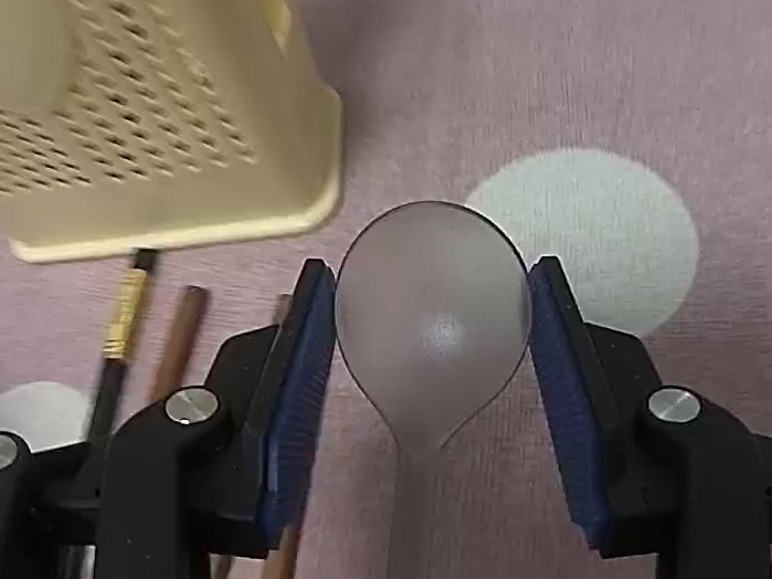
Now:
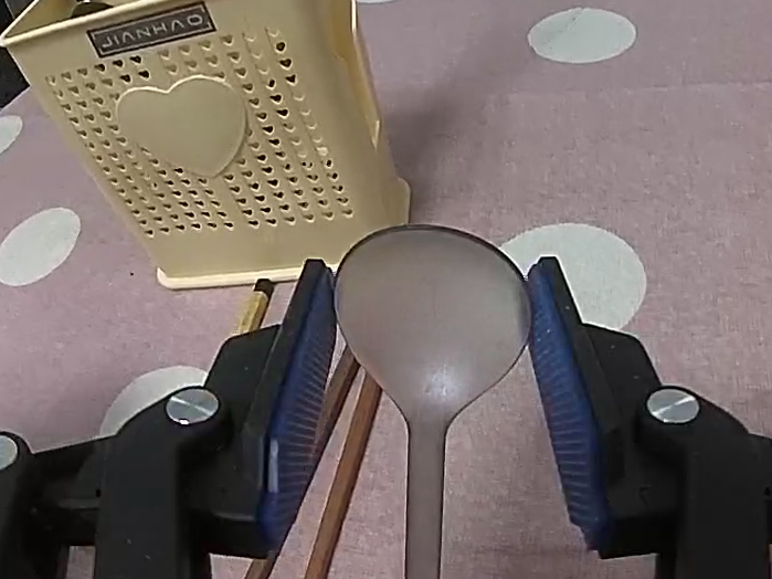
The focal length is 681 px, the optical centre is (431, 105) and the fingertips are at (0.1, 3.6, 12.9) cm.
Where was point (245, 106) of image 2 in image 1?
[65, 6]
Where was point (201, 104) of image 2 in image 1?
[3, 10]
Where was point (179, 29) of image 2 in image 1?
out of view
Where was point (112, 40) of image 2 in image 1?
out of view
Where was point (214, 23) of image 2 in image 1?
out of view
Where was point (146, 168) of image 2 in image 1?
out of view
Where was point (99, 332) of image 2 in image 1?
out of view
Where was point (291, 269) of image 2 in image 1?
[179, 232]
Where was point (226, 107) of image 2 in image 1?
[39, 11]
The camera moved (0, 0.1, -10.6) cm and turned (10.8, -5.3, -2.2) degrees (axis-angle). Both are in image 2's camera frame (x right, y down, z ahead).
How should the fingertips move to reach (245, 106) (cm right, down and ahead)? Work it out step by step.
Same point in image 1: (65, 6)
Lens distortion: too large to triangulate
Depth by eye: about 25.5 cm
Right of the camera = (x - centre x) * depth / focal length = (245 - 431) * 25.5 / 681 = -7.0 cm
Down from the camera = (y - centre y) * depth / focal length = (106 - 105) * 25.5 / 681 = 0.0 cm
From the fingertips = (right, down, depth) - fingertips = (-7.0, 0.0, 25.5) - (0.1, 3.6, 12.9) = (-7.1, -3.6, 12.6) cm
Between the fingers? no
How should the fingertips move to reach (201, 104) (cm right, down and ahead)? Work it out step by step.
Same point in image 1: (3, 10)
Lens distortion: too large to triangulate
Depth by eye: about 25.3 cm
Right of the camera: about -8.9 cm
Down from the camera: about 0.0 cm
From the fingertips = (right, down, depth) - fingertips = (-8.9, 0.0, 25.3) - (0.1, 3.6, 12.9) = (-9.0, -3.6, 12.4) cm
Between the fingers? no
